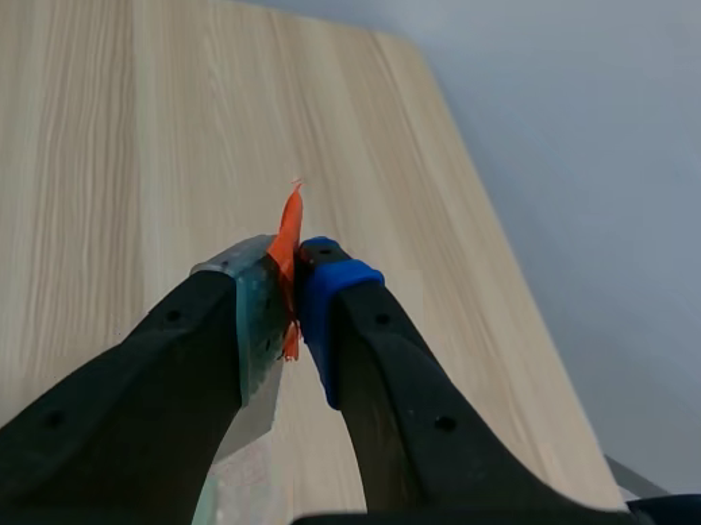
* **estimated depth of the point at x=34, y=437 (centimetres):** 6.0
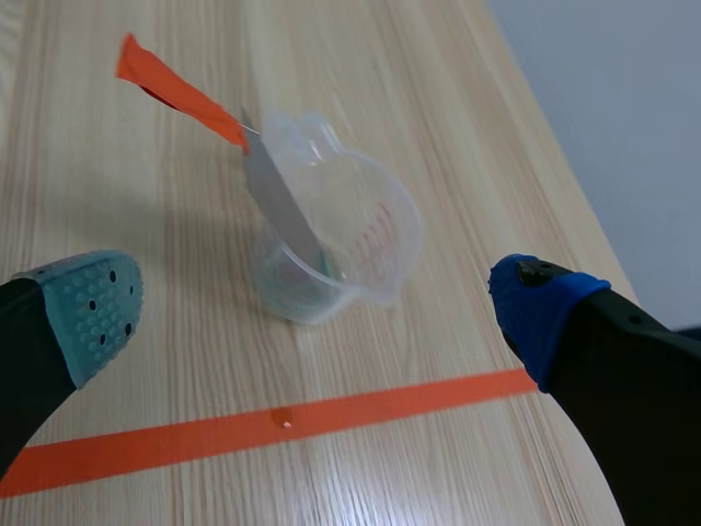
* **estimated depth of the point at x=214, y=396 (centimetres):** 24.6
